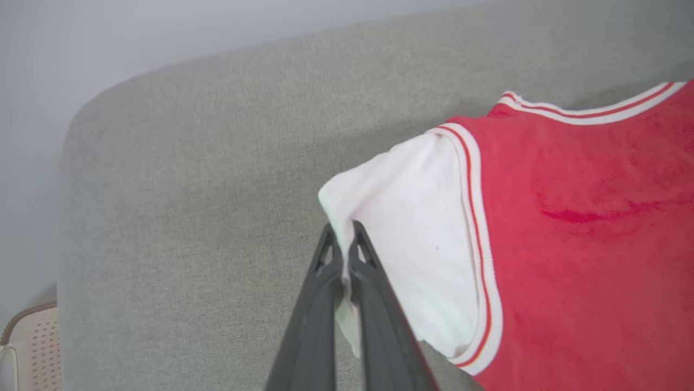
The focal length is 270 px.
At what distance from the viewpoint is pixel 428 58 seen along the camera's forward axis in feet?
1.009

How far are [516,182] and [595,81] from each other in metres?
0.203

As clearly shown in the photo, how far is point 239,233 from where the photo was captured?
0.839 feet

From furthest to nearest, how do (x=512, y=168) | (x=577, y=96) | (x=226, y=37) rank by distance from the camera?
1. (x=226, y=37)
2. (x=577, y=96)
3. (x=512, y=168)

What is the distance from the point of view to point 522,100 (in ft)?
0.927

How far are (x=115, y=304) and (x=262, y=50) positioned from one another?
0.311m

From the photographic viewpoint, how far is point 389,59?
30.9 cm

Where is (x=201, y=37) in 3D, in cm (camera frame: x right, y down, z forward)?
(-22.3, -23.7, 40.6)

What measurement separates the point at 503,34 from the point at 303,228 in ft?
1.092

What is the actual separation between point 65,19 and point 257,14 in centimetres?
25.9

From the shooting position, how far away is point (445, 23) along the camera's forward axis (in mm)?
327

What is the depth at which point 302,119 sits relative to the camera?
28.8cm

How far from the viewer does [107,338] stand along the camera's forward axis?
9.45 inches

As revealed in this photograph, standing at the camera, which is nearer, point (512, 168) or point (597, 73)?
point (512, 168)

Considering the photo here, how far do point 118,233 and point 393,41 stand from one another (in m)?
0.369

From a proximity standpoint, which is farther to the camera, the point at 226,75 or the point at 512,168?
the point at 226,75

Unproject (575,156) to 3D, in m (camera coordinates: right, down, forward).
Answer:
(0.208, -0.030, 0.234)

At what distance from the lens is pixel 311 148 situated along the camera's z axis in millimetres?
277

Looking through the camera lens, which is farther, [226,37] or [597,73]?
[226,37]

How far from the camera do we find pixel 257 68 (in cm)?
31.1

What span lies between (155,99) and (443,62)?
338 mm

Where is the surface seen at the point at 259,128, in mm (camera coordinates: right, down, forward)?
(-93, -66, 286)

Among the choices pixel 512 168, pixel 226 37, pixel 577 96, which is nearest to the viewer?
pixel 512 168
